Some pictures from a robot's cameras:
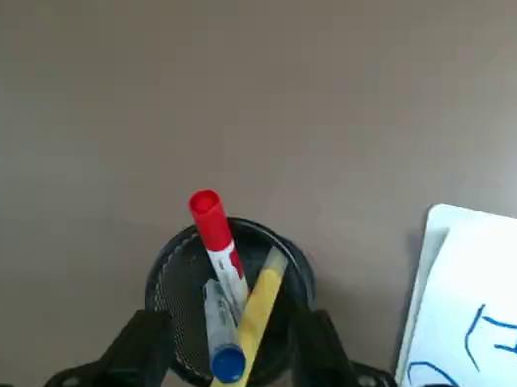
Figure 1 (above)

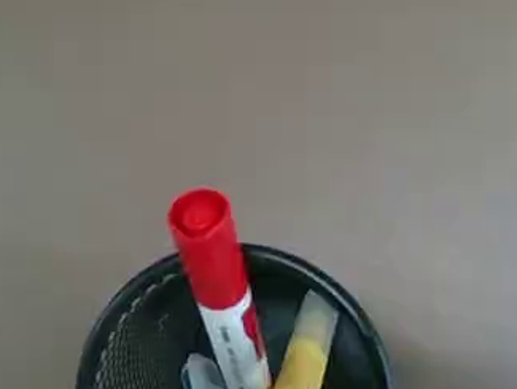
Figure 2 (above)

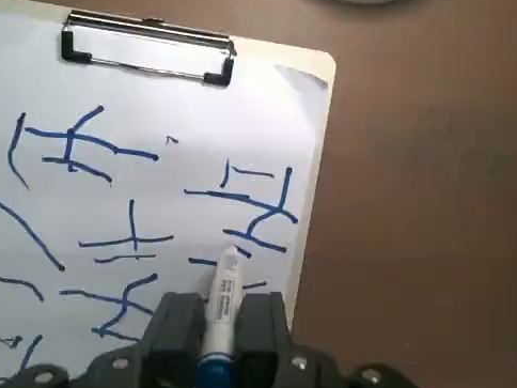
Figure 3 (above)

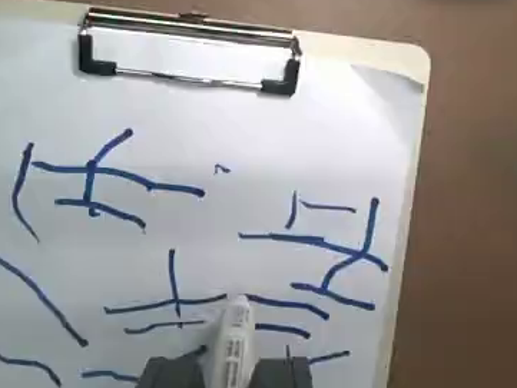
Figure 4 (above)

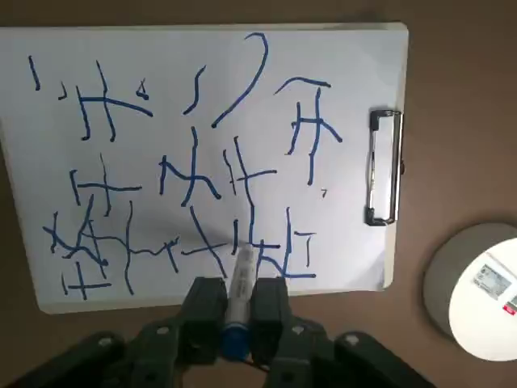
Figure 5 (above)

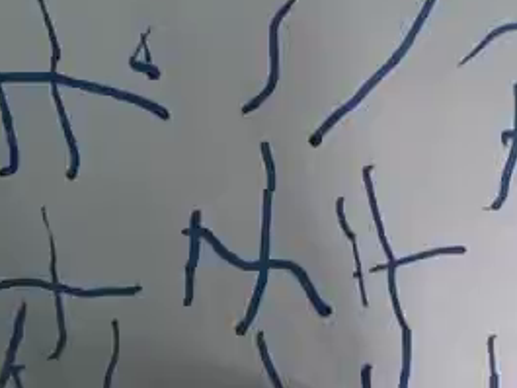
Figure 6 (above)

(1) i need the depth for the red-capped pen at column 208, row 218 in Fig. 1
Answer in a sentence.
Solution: Relative to the camera, the red-capped pen at column 208, row 218 in Fig. 1 sits at a depth of 0.172m.
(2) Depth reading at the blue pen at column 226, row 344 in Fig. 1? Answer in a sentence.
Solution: The estimated depth of the blue pen at column 226, row 344 in Fig. 1 from the camera is 0.165m.
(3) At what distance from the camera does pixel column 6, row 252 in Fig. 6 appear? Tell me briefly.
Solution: Pixel column 6, row 252 in Fig. 6 sits 0.261m from the camera.
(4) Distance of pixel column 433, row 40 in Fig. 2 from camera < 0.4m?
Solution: yes
